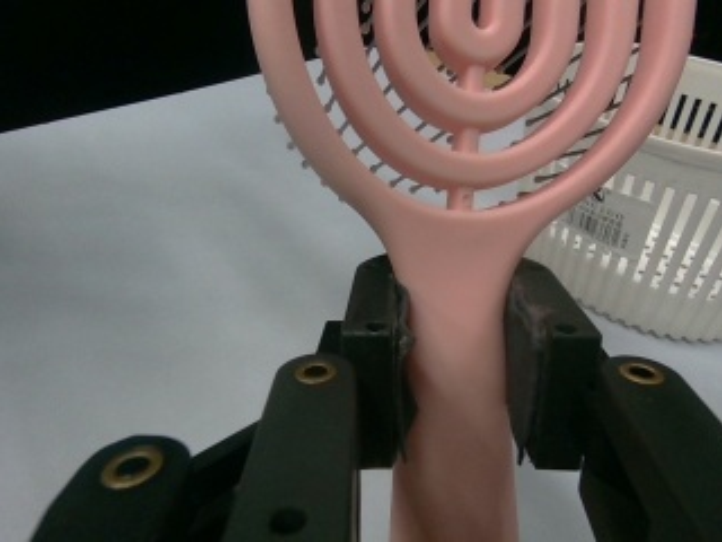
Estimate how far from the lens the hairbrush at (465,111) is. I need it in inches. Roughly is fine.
3
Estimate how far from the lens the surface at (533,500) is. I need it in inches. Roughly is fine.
7
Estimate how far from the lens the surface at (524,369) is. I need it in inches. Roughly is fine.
3
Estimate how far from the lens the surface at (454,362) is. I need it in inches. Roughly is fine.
3
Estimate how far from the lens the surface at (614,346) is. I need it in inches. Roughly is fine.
9
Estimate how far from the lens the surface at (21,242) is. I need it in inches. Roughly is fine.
13
